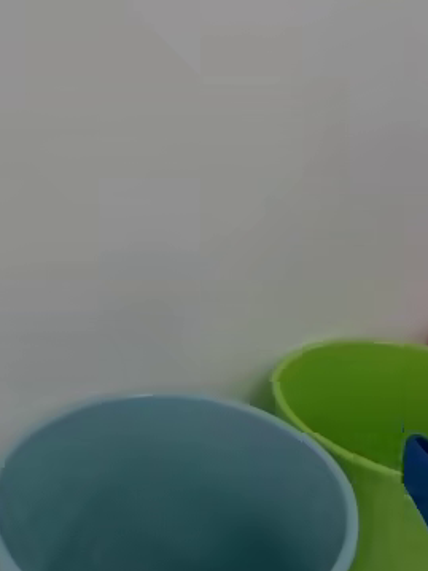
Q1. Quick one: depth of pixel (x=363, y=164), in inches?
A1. The camera is 15.9 in from pixel (x=363, y=164).

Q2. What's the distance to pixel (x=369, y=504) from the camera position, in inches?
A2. 12.7 in from the camera.

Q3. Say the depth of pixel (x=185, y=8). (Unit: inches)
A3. It's about 12.0 in away.

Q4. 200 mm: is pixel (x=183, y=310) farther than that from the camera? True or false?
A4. true

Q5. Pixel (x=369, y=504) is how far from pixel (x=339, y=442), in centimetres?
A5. About 13.0 cm.

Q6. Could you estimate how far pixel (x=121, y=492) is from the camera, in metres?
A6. Somewhere near 0.354 m.

